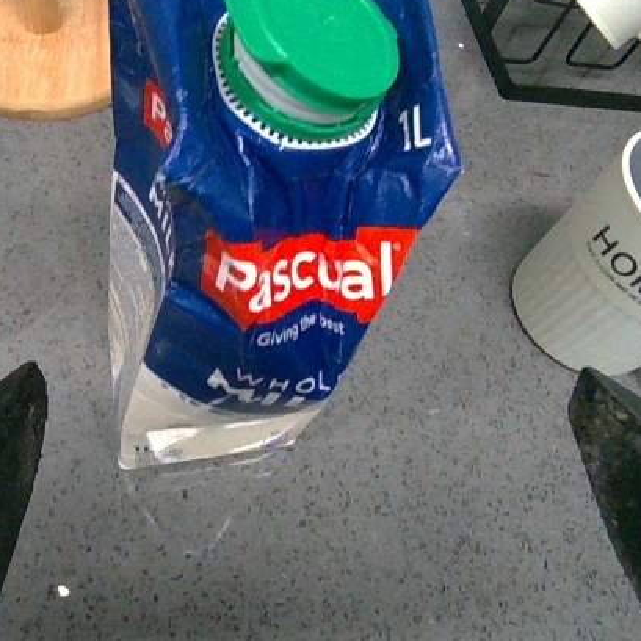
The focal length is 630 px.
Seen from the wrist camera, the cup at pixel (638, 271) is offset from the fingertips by 146 mm to the right.
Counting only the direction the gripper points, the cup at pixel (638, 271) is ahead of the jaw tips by 135 mm.
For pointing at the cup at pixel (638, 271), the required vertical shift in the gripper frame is down.
